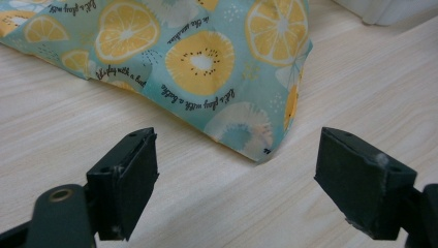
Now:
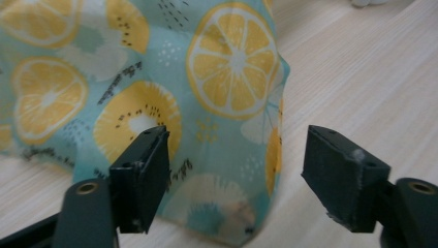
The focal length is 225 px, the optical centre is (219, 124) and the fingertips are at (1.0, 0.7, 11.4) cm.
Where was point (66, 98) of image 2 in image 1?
[141, 36]
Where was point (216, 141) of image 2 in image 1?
[256, 79]
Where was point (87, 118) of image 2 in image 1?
[159, 50]
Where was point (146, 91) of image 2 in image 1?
[208, 38]
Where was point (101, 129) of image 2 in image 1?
[170, 59]
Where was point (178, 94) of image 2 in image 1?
[235, 41]
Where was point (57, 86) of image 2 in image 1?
[134, 26]
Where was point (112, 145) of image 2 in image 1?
[177, 70]
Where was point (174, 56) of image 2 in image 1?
[236, 15]
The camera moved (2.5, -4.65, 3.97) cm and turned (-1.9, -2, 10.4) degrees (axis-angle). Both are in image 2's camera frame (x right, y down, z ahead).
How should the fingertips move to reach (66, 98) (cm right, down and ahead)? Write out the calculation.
In image 1: (141, 36)
Lens distortion: small
With the camera's turn undone = (141, 36) rotated by (1.9, 2, -10.4) degrees = (134, 43)
Parallax in x = 134 − 66 = 68 px
Pixels from centre = 134 − 219 = -85 px
Depth = (focal length × move right − pixels from centre × move ahead) ÷ parallax = (225 × 2.5 − (-85) × 3.97) ÷ 68 = (562.5 − (-337.45)) ÷ 68 = 899.95 ÷ 68 = 13.2 cm
Right of the camera = (x − centre x) × depth ÷ focal length = (66 − 219) × 13.2 ÷ 225 = -9.0 cm
Down from the camera = (y − centre y) × depth ÷ focal length = (98 − 124) × 13.2 ÷ 225 = -1.5 cm
Offset = (right, down, depth) − fingertips = (-9.0, -1.5, 13.2) − (1.0, 0.7, 11.4) = (-10.0, -2.2, 1.8) cm
Between the fingers? no
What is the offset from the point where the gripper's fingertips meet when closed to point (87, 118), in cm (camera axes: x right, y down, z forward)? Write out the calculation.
In image 1: (159, 50)
Lens distortion: small
With the camera's turn undone = (159, 50) rotated by (1.9, 2, -10.4) degrees = (154, 54)
Parallax in x = 154 − 87 = 67 px
Pixels from centre = 154 − 219 = -65 px
Depth = (focal length × move right − pixels from centre × move ahead) ÷ parallax = (225 × 2.5 − (-65) × 3.97) ÷ 67 = (562.5 − (-258.05)) ÷ 67 = 820.55 ÷ 67 = 12.2 cm
Right of the camera = (x − centre x) × depth ÷ focal length = (87 − 219) × 12.2 ÷ 225 = -7.2 cm
Down from the camera = (y − centre y) × depth ÷ focal length = (118 − 124) × 12.2 ÷ 225 = -0.3 cm
Offset = (right, down, depth) − fingertips = (-7.2, -0.3, 12.2) − (1.0, 0.7, 11.4) = (-8.2, -1.0, 0.8) cm
Between the fingers? no
